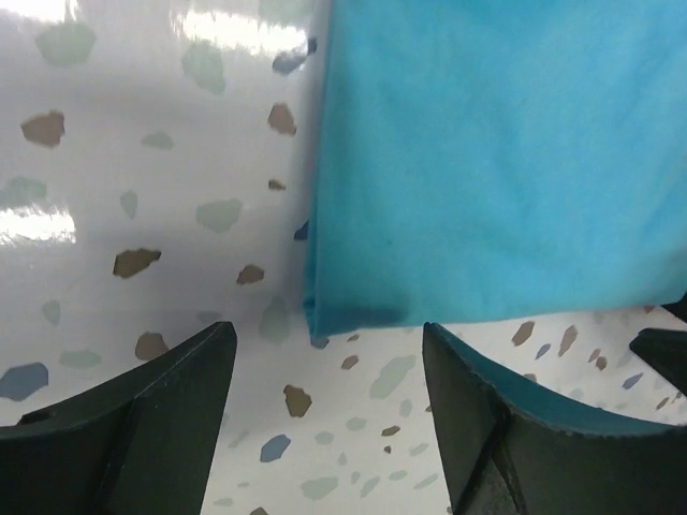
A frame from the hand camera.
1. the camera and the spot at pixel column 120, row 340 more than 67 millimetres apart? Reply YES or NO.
YES
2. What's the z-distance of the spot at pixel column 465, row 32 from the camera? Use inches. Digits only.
5.5
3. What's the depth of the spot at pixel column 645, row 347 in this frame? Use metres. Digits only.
0.204
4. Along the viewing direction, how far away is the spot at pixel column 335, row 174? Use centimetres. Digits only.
14.1
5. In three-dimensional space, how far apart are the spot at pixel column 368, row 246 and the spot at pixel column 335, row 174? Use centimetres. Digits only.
2.9
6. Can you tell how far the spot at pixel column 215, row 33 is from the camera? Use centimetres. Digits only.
12.1
